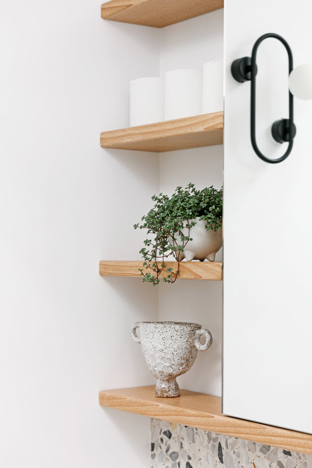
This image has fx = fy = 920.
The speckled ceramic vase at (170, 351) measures fifteen centimetres across.
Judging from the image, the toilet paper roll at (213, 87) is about ten centimetres long.
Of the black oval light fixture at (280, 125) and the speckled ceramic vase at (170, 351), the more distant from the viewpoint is the speckled ceramic vase.
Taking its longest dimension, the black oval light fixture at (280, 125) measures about twenty-two centimetres.
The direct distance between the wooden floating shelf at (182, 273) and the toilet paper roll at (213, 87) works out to thirty-seven centimetres.
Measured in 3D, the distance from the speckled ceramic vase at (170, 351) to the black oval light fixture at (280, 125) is fifty-three centimetres.
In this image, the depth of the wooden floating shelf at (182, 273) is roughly one hundred eighty centimetres.
